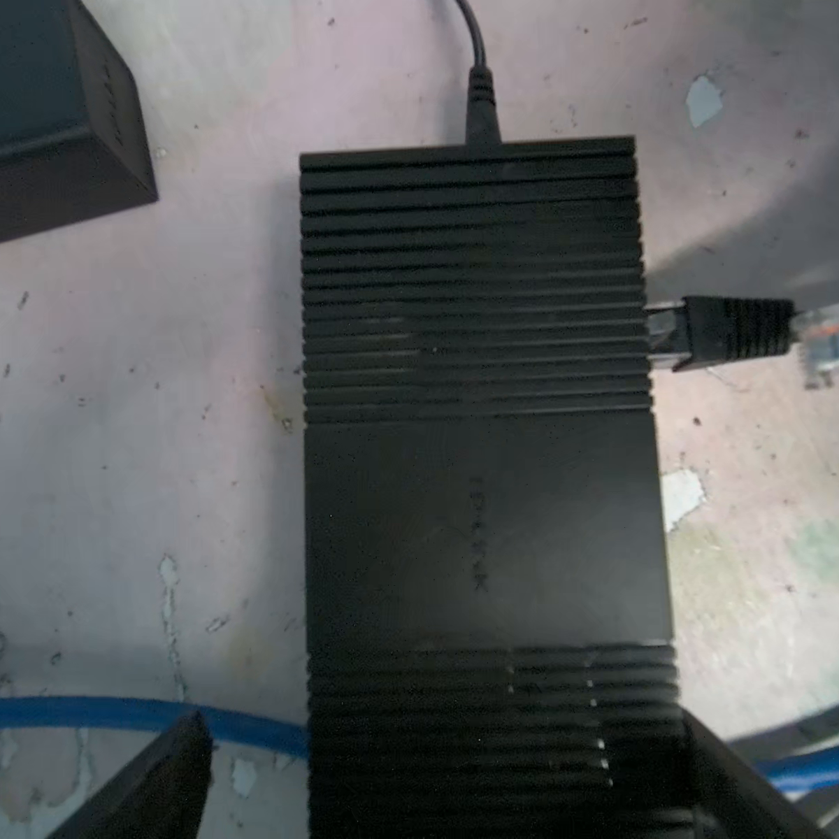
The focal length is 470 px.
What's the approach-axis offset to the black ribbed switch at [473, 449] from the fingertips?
approx. 0.016 m
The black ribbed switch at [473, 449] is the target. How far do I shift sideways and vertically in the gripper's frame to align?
right 0.009 m and up 0.050 m
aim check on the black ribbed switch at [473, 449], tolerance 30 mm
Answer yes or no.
no
